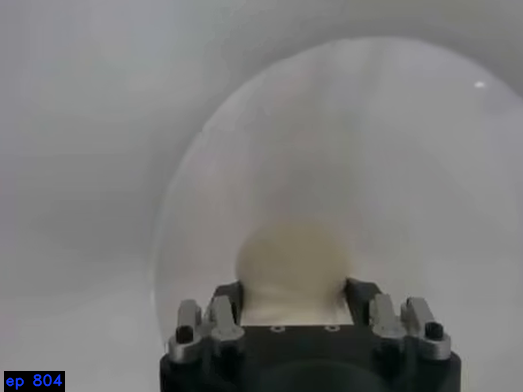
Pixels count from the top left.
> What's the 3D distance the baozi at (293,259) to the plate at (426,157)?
Straight line: 131 millimeters.
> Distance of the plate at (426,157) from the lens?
It's about 278 millimeters away.
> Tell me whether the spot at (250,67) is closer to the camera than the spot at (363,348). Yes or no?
no
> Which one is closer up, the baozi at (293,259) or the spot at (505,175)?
I'd say the baozi at (293,259).
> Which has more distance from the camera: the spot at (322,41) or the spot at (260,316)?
Probably the spot at (322,41).
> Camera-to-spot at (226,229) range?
It's 262 millimeters away.
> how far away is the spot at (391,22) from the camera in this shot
It's roughly 281 millimeters from the lens.
